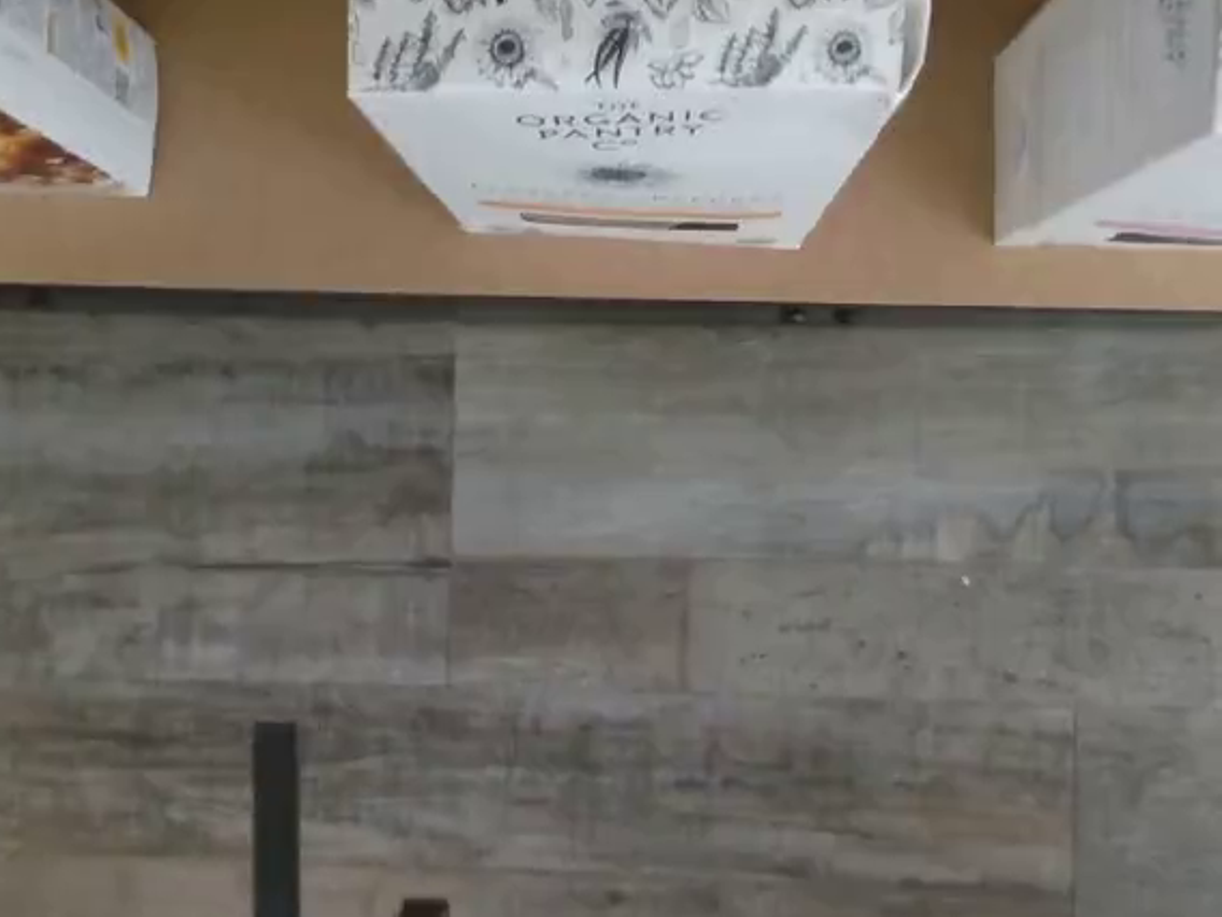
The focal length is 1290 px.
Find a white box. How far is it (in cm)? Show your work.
Position in the image: (607, 61)
Endpoints: (351, 65), (919, 65)
Span in the image = 919 - 351 = 568 px
Actual span: about 12.1 cm
Distance from the camera = focal length * actual span / span in the image = 1290 * 12.1 / 568 = 27.5 cm
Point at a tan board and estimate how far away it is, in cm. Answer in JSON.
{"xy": [282, 194], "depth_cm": 46.7}
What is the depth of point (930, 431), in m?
0.519
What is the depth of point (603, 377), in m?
0.531
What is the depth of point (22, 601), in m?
0.545
